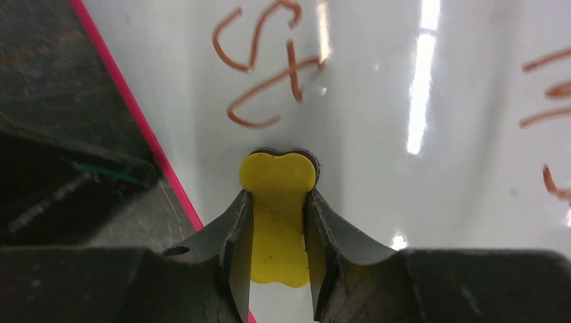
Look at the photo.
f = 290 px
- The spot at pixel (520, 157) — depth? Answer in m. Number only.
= 0.125
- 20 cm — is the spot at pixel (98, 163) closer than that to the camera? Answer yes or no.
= yes
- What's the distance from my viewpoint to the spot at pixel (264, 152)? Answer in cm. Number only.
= 13.7
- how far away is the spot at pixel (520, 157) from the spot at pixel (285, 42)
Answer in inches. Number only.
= 4.5
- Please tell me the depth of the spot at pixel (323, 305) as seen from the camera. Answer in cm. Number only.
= 8.1
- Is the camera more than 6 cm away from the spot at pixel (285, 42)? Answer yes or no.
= yes
